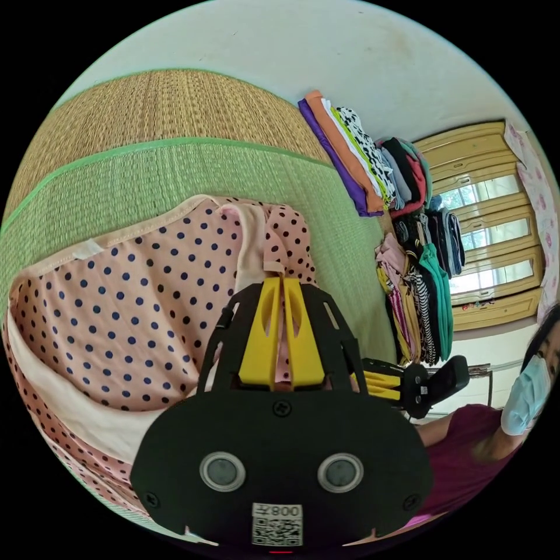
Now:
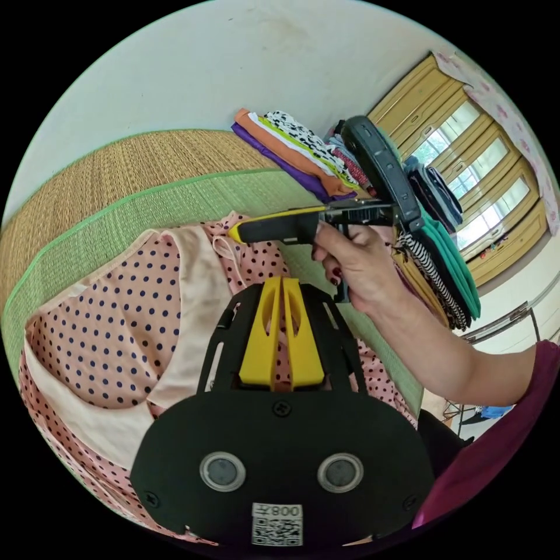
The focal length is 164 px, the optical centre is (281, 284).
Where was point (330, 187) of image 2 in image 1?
[372, 205]
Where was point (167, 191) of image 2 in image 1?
[237, 150]
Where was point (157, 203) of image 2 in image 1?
[226, 161]
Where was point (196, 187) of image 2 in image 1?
[266, 158]
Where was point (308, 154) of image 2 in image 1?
[366, 166]
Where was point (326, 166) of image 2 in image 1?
[378, 185]
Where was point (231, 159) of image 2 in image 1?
[296, 139]
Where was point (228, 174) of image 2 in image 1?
[294, 155]
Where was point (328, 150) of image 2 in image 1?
[385, 172]
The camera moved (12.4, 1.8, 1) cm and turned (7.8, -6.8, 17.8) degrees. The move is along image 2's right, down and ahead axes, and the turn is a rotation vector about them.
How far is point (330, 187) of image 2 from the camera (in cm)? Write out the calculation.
In image 1: (372, 205)
Lens distortion: too large to triangulate
Depth ≈ 48.7 cm
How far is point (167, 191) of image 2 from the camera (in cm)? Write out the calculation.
In image 1: (237, 150)
Lens distortion: too large to triangulate
Depth ≈ 25.9 cm
